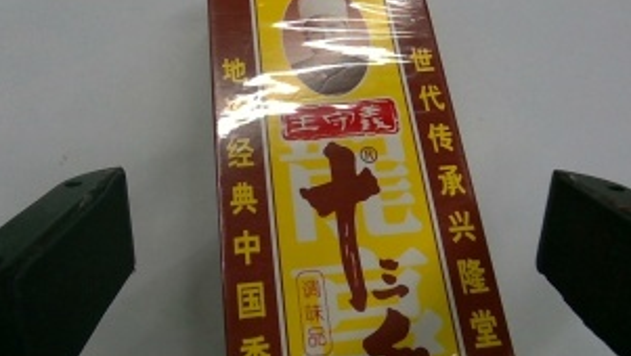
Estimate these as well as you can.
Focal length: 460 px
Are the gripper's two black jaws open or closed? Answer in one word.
Open
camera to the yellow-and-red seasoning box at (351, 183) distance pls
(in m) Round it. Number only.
0.10
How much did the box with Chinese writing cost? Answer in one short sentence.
I can't tell what the box cost from this photo.
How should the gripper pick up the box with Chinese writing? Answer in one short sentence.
Close the jaws gently on its two long sides, so it's held firmly without being crushed.
